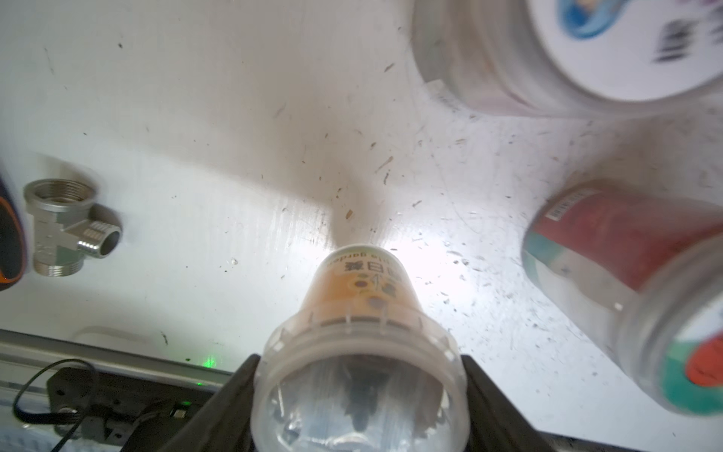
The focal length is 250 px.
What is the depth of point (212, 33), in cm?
12.7
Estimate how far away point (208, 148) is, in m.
0.15
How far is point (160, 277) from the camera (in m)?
0.18
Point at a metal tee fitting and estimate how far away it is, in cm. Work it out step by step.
Location: (71, 237)
Opposite edges: (68, 180), (80, 269)
Size in pixels = √((80 − 68)² + (269 − 180)²) = 90 px
Physical size ≈ 5.4 cm
Depth = focal length × physical size / size in pixels = 250 × 5.4 / 90 = 15.0 cm
